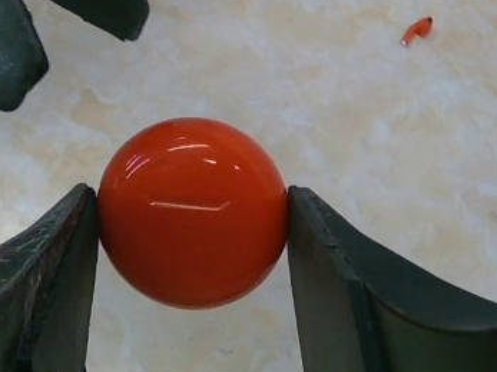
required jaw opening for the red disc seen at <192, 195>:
4.5 cm
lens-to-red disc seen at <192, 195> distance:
13.2 cm
